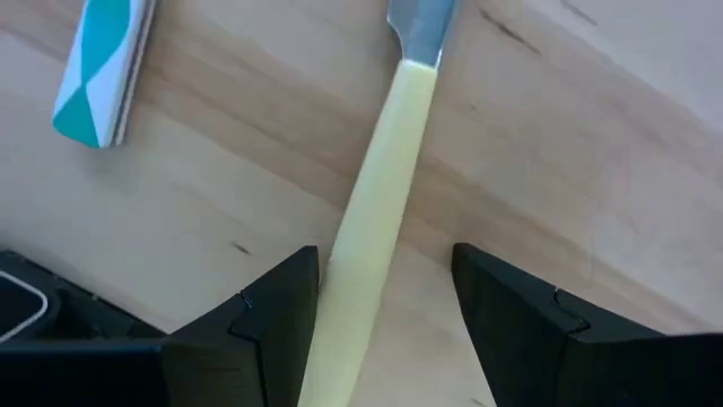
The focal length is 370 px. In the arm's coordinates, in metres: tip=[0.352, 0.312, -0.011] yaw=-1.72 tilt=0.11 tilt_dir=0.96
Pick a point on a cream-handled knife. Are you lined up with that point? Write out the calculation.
Cream-handled knife: at (379, 215)
Spot straight below the gripper: (395, 263)
Error right in the picture ≈ -0.005 m
Error up in the picture ≈ 0.018 m
Picture right, in the arm's axes = (cos(yaw), sin(yaw)) = (cos(-1.72), sin(-1.72)) = (-0.149, -0.989)
Picture up, in the arm's axes = (-sin(yaw), cos(yaw)) = (0.989, -0.149)
Move = error right × picture right + error up × picture up = -0.005 × (-0.149, -0.989) + 0.018 × (0.989, -0.149) = (0.019, 0.002) m
Goal = tip + move = (0.352, 0.312) + (0.019, 0.002) = (0.371, 0.314) m
Distance to move = √(0.019² + 0.002²) = 0.019 m
Lined up (within 0.02 m)? 0.019 < 0.02, so yes
